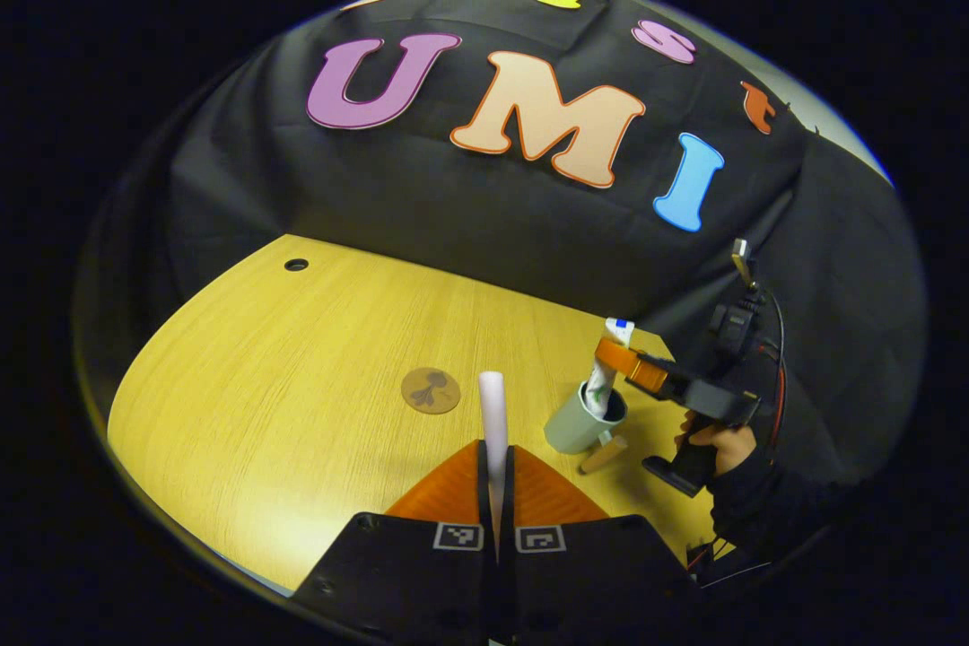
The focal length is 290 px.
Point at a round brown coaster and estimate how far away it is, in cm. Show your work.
Position in the image: (431, 391)
Endpoints: (400, 388), (461, 394)
Size in the image = √((461 - 400)² + (394 - 388)²) = 61 px
Physical size ≈ 8.3 cm
Depth = focal length × physical size / size in the image = 290 × 8.3 / 61 = 39.5 cm
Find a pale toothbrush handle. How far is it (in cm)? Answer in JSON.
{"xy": [493, 414], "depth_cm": 13.2}
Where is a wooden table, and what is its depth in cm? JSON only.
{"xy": [285, 359], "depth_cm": 32.2}
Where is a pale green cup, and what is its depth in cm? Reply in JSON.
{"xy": [574, 429], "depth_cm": 31.9}
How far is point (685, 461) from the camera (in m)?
0.222
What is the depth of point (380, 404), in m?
0.326
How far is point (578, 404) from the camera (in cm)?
31.3
